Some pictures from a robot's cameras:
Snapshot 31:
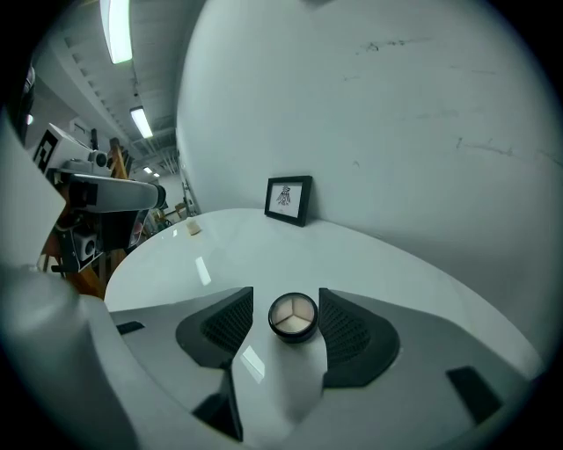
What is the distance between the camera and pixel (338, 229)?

roughly 26.0 cm

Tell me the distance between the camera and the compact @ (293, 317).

roughly 10.9 cm

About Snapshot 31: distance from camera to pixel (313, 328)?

roughly 9.9 cm

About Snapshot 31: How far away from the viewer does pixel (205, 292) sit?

roughly 17.9 cm

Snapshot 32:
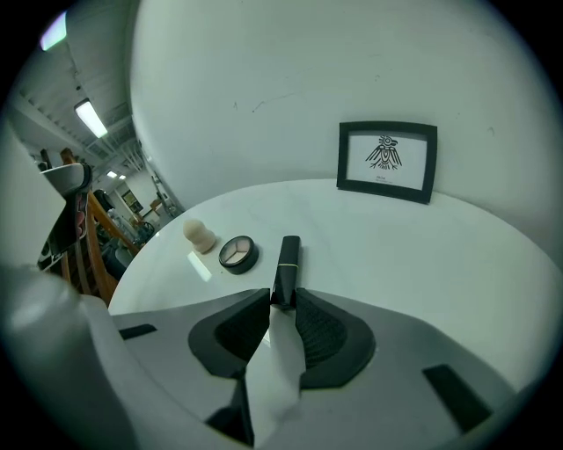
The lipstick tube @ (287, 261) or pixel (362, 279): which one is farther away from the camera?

the lipstick tube @ (287, 261)

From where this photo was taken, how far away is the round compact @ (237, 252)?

roughly 15.6 cm

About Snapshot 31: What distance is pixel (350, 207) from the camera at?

roughly 23.7 cm

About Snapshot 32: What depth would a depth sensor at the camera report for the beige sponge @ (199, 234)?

roughly 18.1 cm

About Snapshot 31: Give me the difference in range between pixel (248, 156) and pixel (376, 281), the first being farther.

roughly 29.4 cm

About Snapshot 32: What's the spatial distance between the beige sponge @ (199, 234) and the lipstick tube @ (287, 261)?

roughly 13.8 cm

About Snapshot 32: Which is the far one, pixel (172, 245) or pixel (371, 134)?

pixel (172, 245)

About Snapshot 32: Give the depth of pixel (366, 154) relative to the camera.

roughly 17.5 cm

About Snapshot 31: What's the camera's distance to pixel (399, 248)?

roughly 18.4 cm

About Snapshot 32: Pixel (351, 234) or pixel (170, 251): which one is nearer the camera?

pixel (351, 234)

